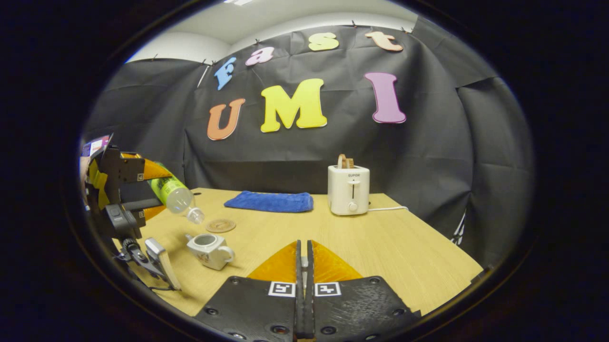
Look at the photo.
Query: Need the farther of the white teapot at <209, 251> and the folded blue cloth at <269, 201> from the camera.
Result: The folded blue cloth is farther.
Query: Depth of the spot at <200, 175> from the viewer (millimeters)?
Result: Roughly 916 mm.
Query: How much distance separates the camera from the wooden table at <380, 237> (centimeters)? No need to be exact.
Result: The wooden table at <380, 237> sits about 31 cm away.
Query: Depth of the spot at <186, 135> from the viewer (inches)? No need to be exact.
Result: Depth: 34 in.
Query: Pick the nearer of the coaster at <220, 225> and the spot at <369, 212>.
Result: The coaster at <220, 225>, it seems.
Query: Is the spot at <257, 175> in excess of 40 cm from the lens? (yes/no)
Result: Yes
